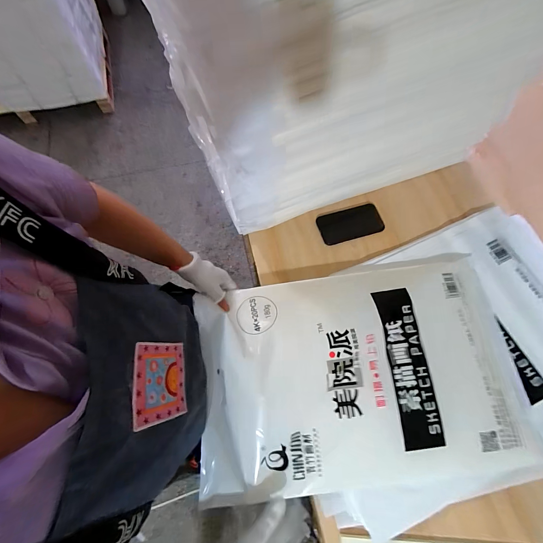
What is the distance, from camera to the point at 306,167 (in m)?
0.504

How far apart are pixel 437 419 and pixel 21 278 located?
602 millimetres

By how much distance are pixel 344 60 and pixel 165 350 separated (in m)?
0.399

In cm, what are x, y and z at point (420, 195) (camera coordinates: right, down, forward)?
(36.0, -18.2, 70.1)

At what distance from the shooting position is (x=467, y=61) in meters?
0.449

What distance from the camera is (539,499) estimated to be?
1.675 ft

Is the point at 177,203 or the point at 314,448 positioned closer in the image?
the point at 314,448

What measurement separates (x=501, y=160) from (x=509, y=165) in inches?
1.56

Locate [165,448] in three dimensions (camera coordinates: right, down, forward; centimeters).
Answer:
(-11.2, 18.6, 27.7)

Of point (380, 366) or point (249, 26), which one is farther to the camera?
point (380, 366)

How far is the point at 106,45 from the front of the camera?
5.928ft

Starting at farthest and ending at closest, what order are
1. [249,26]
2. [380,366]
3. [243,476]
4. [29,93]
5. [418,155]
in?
1. [29,93]
2. [418,155]
3. [380,366]
4. [243,476]
5. [249,26]

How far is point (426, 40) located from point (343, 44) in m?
0.145

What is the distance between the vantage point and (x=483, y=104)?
532mm

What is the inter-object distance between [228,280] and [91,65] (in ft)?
5.644

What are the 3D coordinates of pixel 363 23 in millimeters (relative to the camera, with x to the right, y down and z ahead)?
(93, -255, 303)

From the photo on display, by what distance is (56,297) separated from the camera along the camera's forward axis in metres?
0.207

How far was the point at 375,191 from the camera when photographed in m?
0.698

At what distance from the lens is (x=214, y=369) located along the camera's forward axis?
46.8cm

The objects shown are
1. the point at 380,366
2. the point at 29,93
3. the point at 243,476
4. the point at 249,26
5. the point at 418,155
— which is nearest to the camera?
the point at 249,26

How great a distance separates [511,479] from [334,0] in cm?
73.3

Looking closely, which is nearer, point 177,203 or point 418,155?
point 418,155

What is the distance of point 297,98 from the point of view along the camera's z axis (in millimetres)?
371
